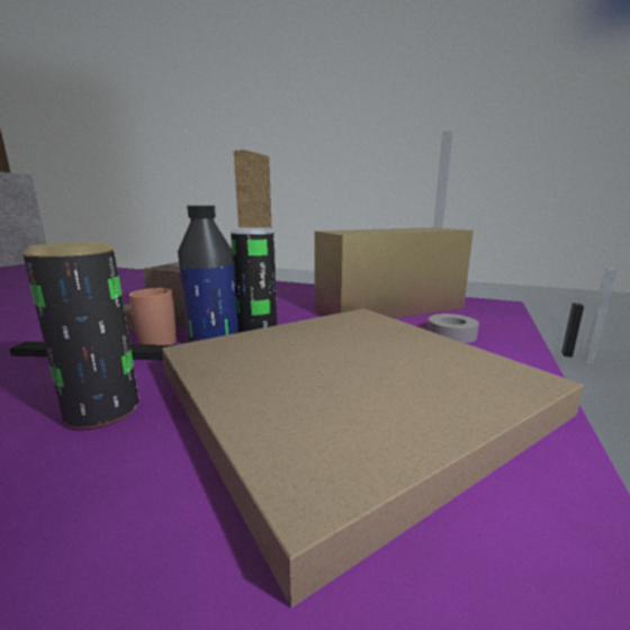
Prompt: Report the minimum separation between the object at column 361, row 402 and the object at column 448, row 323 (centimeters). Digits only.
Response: 4.7

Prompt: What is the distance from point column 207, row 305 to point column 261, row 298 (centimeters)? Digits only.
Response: 6.9

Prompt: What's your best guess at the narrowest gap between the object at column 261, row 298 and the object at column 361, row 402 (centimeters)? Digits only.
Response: 3.8

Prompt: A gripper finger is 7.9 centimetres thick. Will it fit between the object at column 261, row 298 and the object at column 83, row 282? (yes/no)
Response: yes

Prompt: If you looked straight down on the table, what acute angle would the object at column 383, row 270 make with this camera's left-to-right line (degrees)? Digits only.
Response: 23

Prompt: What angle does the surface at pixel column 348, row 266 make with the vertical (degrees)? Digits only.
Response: 0

